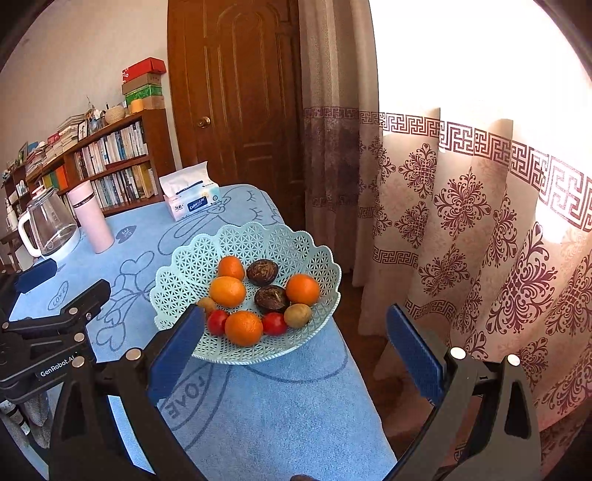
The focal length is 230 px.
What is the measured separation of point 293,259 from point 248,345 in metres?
0.136

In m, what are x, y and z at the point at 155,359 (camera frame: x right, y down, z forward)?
(-0.049, 0.041, 0.062)

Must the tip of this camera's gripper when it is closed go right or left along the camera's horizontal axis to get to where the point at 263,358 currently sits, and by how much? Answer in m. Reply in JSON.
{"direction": "left", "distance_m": 0.024}

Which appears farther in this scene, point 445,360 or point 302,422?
point 302,422

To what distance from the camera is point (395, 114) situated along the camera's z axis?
448mm

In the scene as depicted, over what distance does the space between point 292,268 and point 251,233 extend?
0.262 ft

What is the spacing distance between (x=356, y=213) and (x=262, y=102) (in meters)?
0.810

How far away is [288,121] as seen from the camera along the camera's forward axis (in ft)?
3.837

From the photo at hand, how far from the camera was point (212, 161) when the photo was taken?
4.131 ft

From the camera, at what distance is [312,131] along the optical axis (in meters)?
0.872

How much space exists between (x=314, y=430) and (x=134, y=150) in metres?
1.457

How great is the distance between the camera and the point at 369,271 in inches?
28.91

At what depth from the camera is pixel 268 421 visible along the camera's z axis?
0.493 feet

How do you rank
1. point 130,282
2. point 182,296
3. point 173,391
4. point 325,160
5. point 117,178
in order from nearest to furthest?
point 173,391
point 182,296
point 130,282
point 325,160
point 117,178

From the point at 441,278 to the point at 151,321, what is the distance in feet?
1.792

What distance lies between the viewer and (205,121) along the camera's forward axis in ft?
3.693

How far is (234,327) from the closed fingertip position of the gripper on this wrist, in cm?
10.6

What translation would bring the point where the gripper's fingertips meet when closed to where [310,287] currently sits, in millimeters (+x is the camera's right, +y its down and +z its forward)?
(16, 11, 109)

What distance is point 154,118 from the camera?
0.948 m

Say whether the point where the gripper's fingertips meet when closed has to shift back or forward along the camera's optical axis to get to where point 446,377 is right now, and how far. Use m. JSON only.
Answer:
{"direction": "back", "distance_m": 0.075}

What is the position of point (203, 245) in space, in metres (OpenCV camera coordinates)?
(-0.127, 0.004, 0.303)

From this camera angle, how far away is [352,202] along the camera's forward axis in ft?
3.186

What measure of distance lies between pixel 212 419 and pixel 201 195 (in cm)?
44.4

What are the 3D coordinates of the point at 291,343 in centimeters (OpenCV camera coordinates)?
(-0.2, 9.2, 19.2)

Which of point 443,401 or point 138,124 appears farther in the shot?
point 138,124

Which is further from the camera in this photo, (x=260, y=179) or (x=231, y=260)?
(x=260, y=179)

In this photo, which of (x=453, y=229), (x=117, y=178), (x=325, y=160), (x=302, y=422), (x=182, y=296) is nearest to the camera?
(x=302, y=422)
